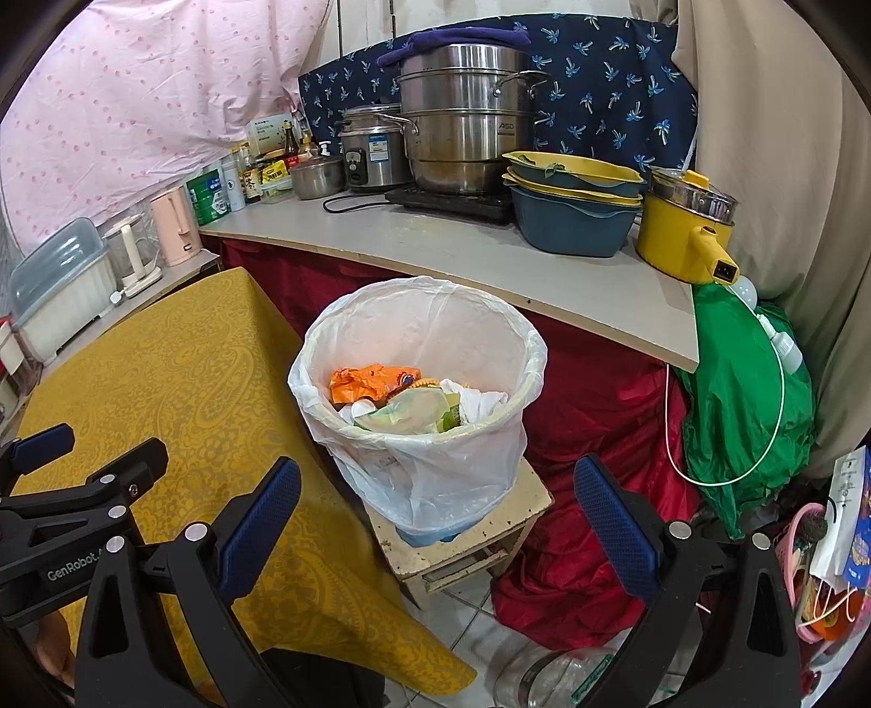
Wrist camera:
Question: If the arm drove the camera straight at either of the rice cooker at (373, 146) or the orange wrapper at the same speed, which would leave more time to stop before impact?
Answer: the rice cooker

Question: Does the rice cooker fall short of being as close to the camera as the orange wrapper?
Answer: yes

